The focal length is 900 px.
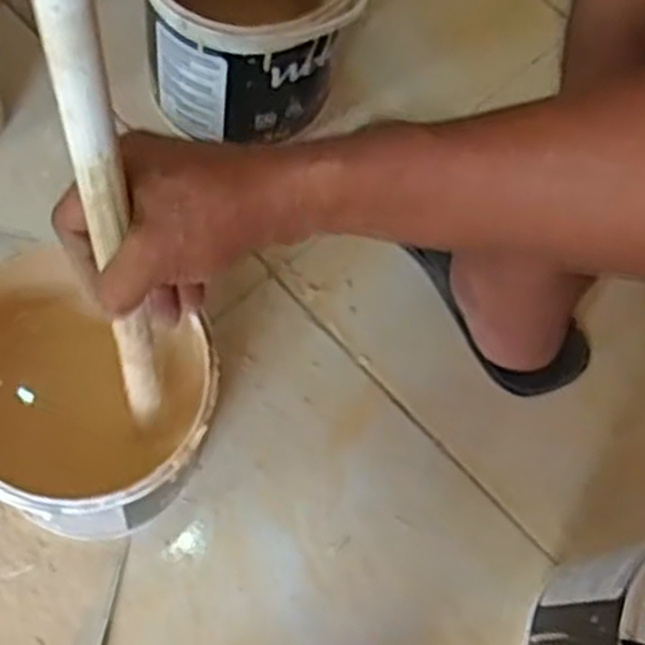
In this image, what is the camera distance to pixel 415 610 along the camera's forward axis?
2.385 feet

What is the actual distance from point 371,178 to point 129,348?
0.194m

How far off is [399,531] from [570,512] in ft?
0.455

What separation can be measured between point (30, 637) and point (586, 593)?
396mm

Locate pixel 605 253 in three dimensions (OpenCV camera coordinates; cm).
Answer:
(11.8, -3.0, 42.3)

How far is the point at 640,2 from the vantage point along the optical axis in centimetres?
49.2

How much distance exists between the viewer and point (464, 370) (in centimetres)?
79.7

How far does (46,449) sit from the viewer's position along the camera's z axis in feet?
1.884

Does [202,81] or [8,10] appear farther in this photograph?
[8,10]

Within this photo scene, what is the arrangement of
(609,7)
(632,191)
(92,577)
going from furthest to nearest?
1. (92,577)
2. (609,7)
3. (632,191)

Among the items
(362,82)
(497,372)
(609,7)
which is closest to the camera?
(609,7)

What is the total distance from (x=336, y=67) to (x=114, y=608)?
52.8 centimetres

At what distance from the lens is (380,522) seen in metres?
0.742

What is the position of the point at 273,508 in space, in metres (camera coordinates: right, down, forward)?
(-0.042, 0.148, 0.731)

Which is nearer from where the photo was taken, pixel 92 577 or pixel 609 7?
pixel 609 7

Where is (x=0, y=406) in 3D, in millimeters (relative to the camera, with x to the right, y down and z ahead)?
(-209, 55, 563)

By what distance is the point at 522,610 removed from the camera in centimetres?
72.9

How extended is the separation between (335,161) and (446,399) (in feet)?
1.348

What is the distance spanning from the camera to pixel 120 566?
2.284ft

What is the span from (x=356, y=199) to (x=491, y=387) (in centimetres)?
40.8

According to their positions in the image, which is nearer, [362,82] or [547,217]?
[547,217]

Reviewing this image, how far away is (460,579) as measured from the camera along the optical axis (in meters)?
0.736

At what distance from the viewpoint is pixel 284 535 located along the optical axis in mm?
728
